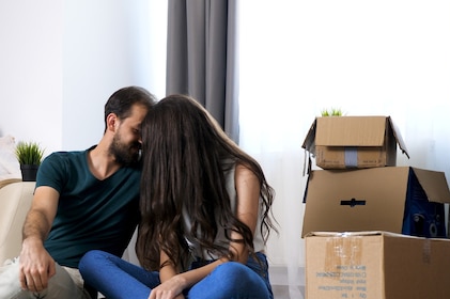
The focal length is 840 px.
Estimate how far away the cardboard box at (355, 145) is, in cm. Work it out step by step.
Edges: (301, 147), (405, 145)
Real span ≈ 37.1 cm
Apparent span = √((405 - 301)² + (147 - 145)²) = 104 px
Distance from the camera = focal length · real span / apparent span = 840 · 37.1 / 104 = 299.7 cm
